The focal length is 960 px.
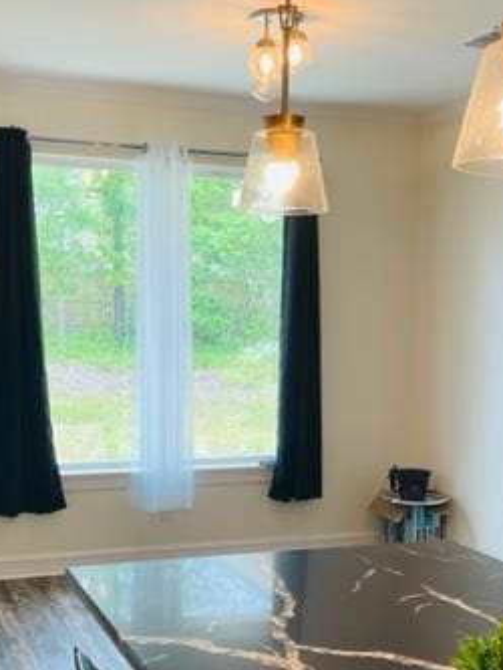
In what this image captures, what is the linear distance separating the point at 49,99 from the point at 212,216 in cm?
107

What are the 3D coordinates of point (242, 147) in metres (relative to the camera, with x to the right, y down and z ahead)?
(-0.05, -1.04, 5.48)

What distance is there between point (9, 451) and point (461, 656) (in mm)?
3851

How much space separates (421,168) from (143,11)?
2.57 m

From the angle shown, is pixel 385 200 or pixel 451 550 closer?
pixel 451 550

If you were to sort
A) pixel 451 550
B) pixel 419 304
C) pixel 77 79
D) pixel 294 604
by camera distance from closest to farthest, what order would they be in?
pixel 294 604, pixel 451 550, pixel 77 79, pixel 419 304

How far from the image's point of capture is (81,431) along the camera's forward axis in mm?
5201

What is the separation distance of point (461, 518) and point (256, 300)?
67.3 inches

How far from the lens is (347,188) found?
5.76 m

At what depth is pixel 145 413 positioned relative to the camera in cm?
518

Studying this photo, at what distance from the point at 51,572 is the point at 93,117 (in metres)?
2.45

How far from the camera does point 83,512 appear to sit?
5.16 m

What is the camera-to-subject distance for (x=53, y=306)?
16.7 feet

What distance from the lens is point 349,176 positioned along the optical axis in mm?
5760

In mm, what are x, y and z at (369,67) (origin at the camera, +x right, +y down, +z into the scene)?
(549, -1250, 4644)

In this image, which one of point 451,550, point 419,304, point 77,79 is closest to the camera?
point 451,550

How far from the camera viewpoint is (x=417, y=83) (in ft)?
16.4

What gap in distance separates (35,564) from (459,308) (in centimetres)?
276

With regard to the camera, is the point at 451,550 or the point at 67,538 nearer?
the point at 451,550

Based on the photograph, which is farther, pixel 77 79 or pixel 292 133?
pixel 77 79

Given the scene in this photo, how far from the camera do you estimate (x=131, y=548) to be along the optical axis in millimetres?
5270

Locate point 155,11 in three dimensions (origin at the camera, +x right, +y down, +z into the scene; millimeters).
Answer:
(-373, -1245, 3798)

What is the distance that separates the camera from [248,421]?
18.3 ft
